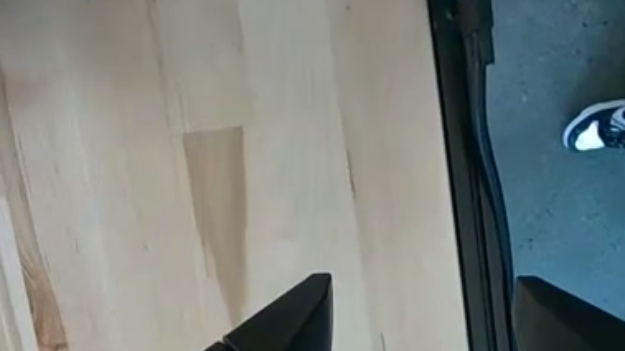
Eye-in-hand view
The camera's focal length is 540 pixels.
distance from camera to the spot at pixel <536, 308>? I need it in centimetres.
Approx. 8.7 centimetres
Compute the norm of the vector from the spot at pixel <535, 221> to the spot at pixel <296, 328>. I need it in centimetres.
Approx. 115.4 centimetres
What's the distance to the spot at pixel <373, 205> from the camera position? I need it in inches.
Approx. 11.0 inches
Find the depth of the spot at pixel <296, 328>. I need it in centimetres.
Approx. 7.9 centimetres
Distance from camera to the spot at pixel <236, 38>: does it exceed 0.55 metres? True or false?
False
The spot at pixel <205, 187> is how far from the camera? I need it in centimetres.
Approx. 28.6 centimetres
